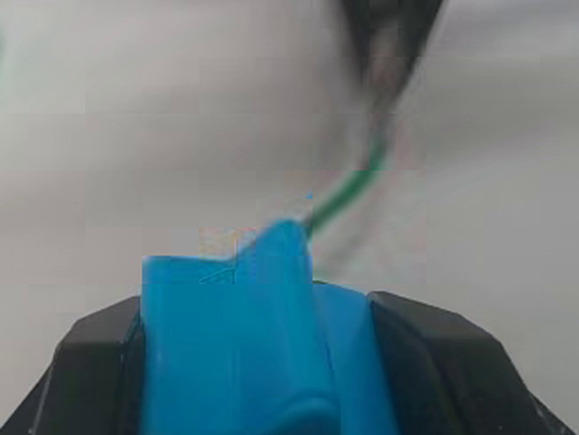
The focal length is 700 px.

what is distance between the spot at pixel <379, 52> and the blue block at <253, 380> approx 7.7cm
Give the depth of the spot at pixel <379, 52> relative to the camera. It's roughly 13.3cm from the lens.
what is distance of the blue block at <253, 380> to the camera About 7.6cm from the camera.
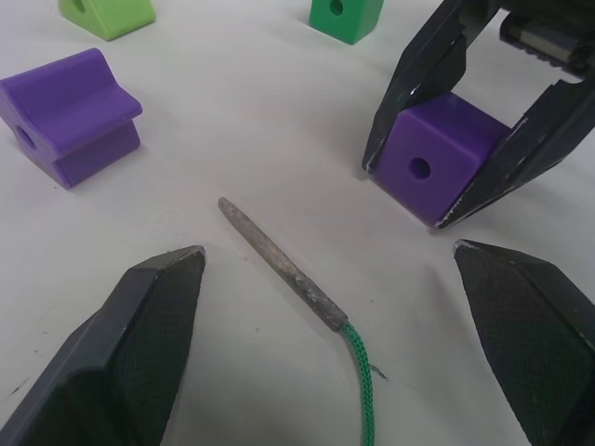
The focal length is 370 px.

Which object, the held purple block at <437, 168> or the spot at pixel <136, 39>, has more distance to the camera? The spot at pixel <136, 39>, I'd say.
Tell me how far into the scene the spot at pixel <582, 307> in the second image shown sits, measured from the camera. Maybe 6.3cm.
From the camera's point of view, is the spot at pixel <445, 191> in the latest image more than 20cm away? nope
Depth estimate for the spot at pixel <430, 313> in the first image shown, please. Around 8.6cm.
